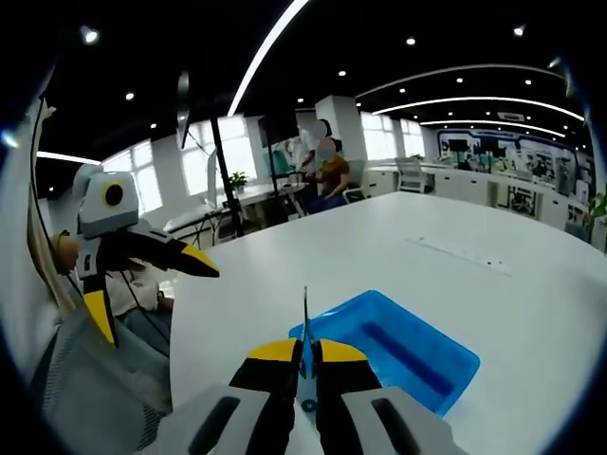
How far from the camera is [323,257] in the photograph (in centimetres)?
46.2

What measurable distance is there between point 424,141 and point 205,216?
23.273ft

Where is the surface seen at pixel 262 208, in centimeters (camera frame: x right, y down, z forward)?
(-63.2, -47.5, 280.0)

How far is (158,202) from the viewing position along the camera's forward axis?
3.42 m

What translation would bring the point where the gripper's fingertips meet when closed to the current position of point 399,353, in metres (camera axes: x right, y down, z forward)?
(0.105, 0.069, 0.065)

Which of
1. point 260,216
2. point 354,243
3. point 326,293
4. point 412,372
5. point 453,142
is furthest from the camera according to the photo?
point 453,142

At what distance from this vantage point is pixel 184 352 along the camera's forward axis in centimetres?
23.0

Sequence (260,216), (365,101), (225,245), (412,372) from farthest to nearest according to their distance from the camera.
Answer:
1. (365,101)
2. (260,216)
3. (225,245)
4. (412,372)

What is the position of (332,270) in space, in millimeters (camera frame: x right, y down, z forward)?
(53, 60, 405)

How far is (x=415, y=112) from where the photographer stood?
14.185 ft

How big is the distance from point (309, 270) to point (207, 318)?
0.745ft

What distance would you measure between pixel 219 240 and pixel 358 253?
1.89 meters

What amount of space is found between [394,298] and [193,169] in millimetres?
4476

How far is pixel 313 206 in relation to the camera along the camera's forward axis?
226.4 centimetres

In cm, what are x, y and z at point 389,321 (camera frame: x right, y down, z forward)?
(10.0, 9.8, 21.4)

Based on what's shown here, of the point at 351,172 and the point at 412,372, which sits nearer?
the point at 412,372

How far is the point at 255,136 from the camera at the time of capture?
4.00 meters

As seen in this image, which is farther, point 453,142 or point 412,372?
point 453,142

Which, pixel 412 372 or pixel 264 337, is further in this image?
pixel 264 337

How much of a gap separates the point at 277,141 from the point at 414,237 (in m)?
1.70

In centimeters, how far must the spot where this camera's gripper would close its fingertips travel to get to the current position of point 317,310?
18.1

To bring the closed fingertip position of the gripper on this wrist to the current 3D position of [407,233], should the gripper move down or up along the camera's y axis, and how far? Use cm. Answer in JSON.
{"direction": "up", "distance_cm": 8.3}

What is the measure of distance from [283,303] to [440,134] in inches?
305.10

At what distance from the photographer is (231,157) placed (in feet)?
12.85

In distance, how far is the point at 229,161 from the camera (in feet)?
12.82

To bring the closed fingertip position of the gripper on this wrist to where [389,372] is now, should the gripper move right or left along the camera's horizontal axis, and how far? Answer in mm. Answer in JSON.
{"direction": "right", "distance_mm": 87}

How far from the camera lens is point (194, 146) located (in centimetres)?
346.2
